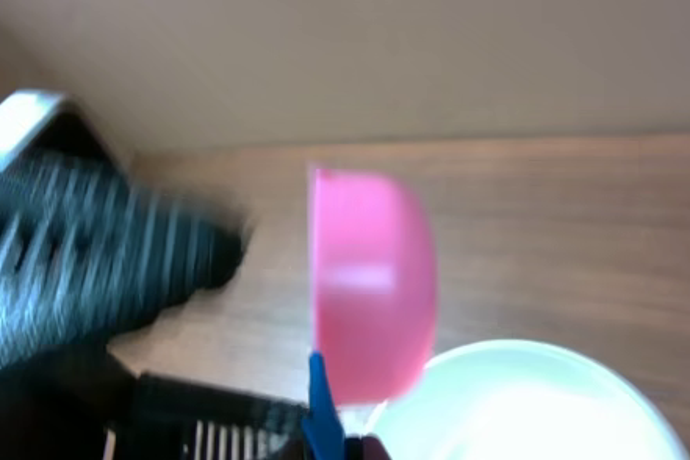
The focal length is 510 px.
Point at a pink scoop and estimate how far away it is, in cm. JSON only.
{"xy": [370, 233], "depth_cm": 12.4}
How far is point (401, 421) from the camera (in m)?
0.317
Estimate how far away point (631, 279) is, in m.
0.380
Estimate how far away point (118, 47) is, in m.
0.636
